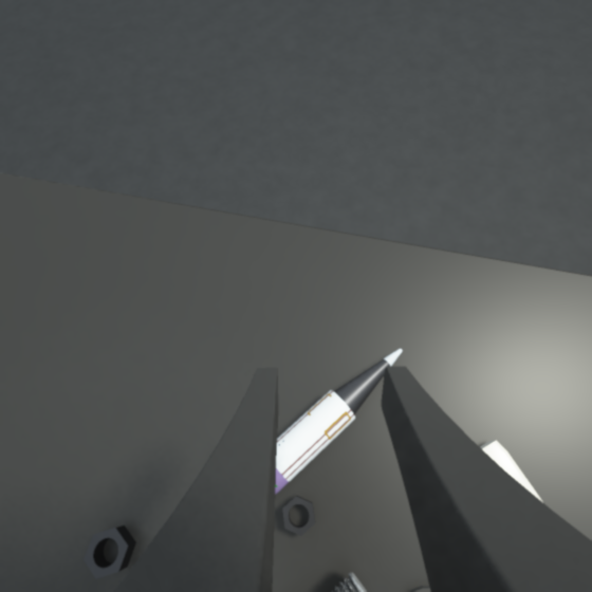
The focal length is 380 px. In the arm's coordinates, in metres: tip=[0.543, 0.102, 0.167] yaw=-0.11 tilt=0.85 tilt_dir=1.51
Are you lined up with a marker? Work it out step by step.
Marker: pixel (325, 422)
Where the gripper would land if it went straight down: (326, 418)
Error right in the picture ≈ -0.001 m
Error up in the picture ≈ -0.002 m
Picture right, in the arm's axes = (cos(yaw), sin(yaw)) = (cos(-0.11), sin(-0.11)) = (0.994, -0.110)
Picture up, in the arm's axes = (-sin(yaw), cos(yaw)) = (0.110, 0.994)
Move = error right * picture right + error up * picture up = -0.001 * (0.994, -0.110) + (-0.002) * (0.110, 0.994) = (-0.001, -0.002) m
Goal = tip + move = (0.543, 0.102) + (-0.001, -0.002) = (0.542, 0.100) m
Distance to move = sqrt((-0.001)^2 + (-0.002)^2) = 0.002 m
Lined up (within 0.02 m)? 0.002 < 0.02, so yes
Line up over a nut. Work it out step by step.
Nut: pixel (97, 555)
Where the gripper would land if it went straight down: (326, 418)
Error right in the picture ≈ -0.098 m
Error up in the picture ≈ -0.053 m
Picture right, in the arm's axes = (cos(yaw), sin(yaw)) = (cos(-0.11), sin(-0.11)) = (0.994, -0.110)
Picture up, in the arm's axes = (-sin(yaw), cos(yaw)) = (0.110, 0.994)
Move = error right * picture right + error up * picture up = -0.098 * (0.994, -0.110) + (-0.053) * (0.110, 0.994) = (-0.103, -0.042) m
Goal = tip + move = (0.543, 0.102) + (-0.103, -0.042) = (0.440, 0.060) m
Distance to move = sqrt((-0.103)^2 + (-0.042)^2) = 0.111 m
Lined up to begin with (within 0.02 m)? 0.111 >= 0.02, so no
